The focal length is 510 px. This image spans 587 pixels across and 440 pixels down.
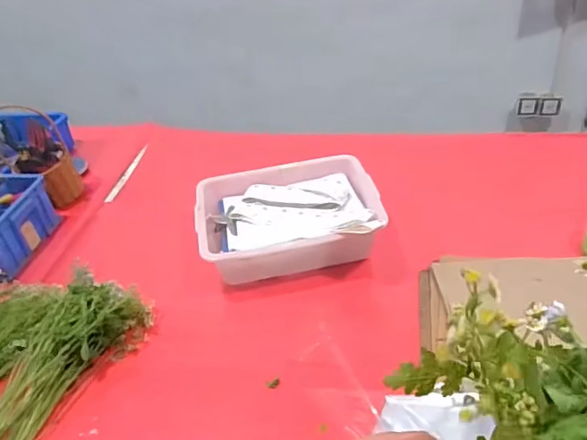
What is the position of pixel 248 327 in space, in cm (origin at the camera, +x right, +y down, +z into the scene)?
(-9.2, 21.9, 104.0)

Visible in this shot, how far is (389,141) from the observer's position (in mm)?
1728

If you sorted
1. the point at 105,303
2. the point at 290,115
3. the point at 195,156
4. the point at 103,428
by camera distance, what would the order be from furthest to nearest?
1. the point at 290,115
2. the point at 195,156
3. the point at 105,303
4. the point at 103,428

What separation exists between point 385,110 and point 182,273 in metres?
1.854

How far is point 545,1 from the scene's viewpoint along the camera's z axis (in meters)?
2.003

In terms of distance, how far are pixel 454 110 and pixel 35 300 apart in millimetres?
2089

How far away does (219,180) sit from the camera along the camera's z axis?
1224mm

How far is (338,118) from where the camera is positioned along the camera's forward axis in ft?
9.318

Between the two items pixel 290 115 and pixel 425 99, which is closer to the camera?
pixel 425 99

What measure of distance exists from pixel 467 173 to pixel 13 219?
45.95 inches

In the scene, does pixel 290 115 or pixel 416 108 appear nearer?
pixel 416 108

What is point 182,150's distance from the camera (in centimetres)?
162.1

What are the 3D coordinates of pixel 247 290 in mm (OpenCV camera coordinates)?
(-101, 154, 1121)

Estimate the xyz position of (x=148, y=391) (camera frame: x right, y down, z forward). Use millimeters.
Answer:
(-260, 306, 912)

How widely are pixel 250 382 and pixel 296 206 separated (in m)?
0.423

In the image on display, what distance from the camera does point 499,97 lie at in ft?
7.733

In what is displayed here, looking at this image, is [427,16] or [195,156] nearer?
[195,156]

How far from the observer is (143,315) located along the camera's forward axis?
103.8 cm

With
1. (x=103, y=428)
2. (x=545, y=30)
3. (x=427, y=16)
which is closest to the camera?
(x=103, y=428)

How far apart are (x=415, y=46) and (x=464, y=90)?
0.318m

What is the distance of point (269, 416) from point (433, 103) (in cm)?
205.0

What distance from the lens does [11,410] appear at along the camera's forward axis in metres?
0.865

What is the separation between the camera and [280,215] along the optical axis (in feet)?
3.832
